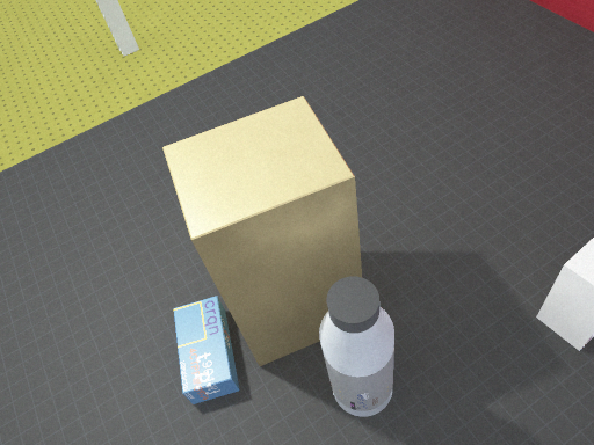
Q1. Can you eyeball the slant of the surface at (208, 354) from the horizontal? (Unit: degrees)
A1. 0

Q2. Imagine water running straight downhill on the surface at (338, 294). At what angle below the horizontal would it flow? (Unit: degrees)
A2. 0

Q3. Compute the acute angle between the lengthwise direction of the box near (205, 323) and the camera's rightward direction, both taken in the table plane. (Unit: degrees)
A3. 76

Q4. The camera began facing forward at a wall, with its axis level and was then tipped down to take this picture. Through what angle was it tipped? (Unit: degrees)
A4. 53

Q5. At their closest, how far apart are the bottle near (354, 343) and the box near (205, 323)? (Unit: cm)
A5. 7.6

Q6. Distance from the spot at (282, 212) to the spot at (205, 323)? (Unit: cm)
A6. 17.9

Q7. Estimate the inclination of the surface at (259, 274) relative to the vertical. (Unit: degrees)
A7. 0

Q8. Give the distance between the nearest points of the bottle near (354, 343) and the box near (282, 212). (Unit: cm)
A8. 2.5

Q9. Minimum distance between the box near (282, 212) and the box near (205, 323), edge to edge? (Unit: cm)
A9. 1.2

